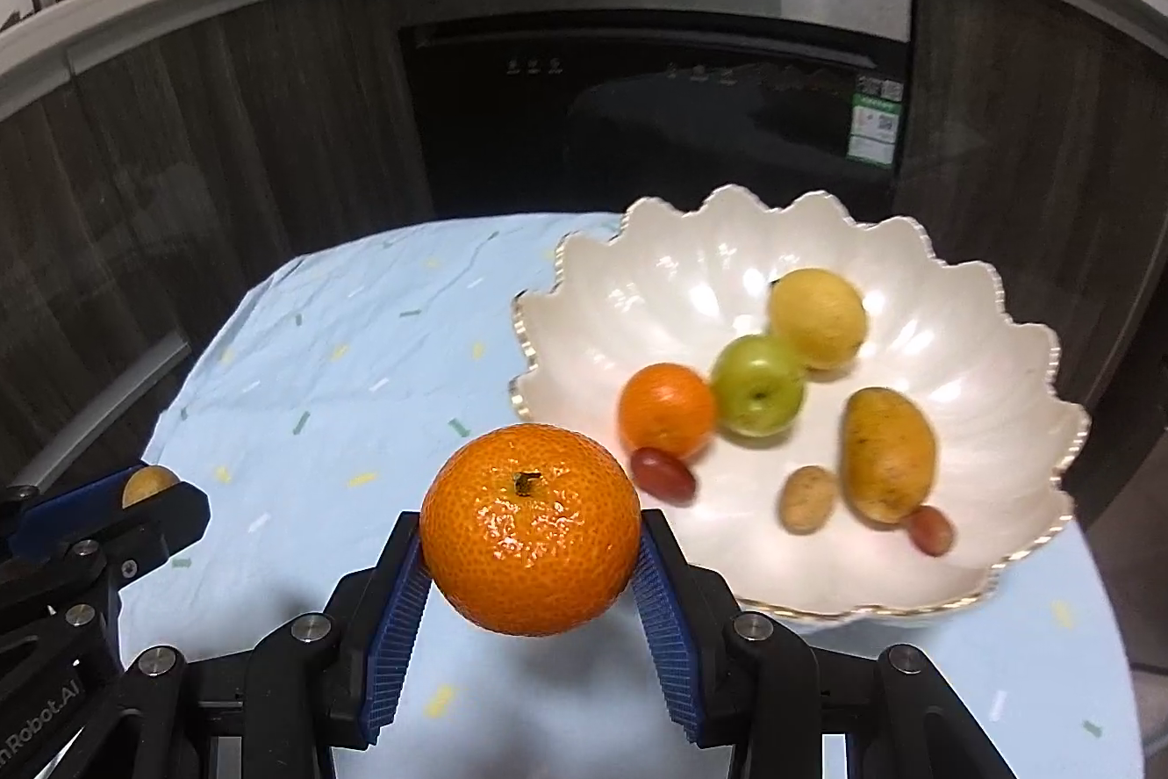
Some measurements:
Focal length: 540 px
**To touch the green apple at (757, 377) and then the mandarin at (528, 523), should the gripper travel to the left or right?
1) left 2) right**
1) left

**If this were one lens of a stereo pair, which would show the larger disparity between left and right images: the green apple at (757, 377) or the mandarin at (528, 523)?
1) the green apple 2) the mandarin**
2) the mandarin

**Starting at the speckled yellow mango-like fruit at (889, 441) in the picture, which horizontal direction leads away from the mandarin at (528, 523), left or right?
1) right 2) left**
1) right

